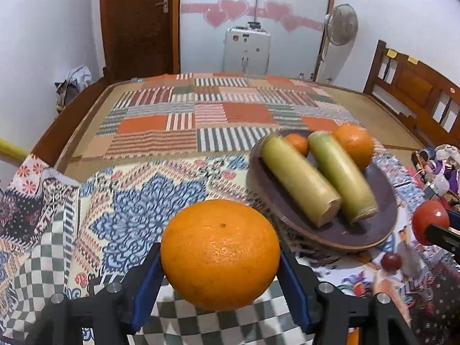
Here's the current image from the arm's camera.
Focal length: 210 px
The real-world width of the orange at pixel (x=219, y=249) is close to 5.7cm.
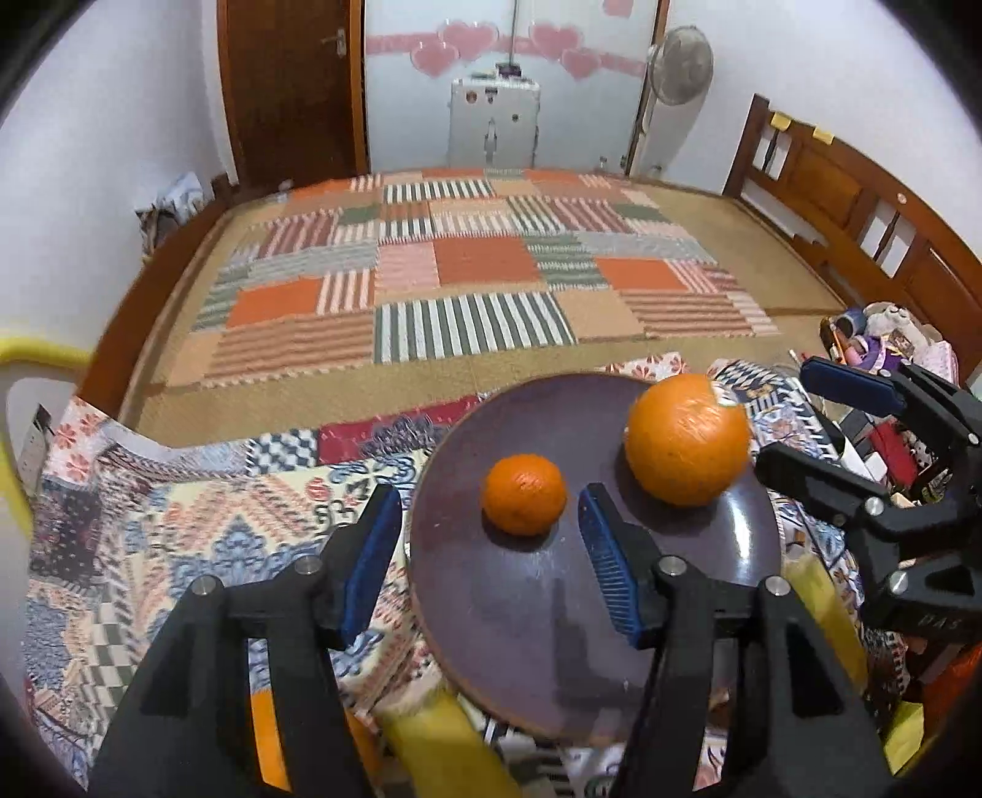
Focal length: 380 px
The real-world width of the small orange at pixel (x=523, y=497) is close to 3.5cm.
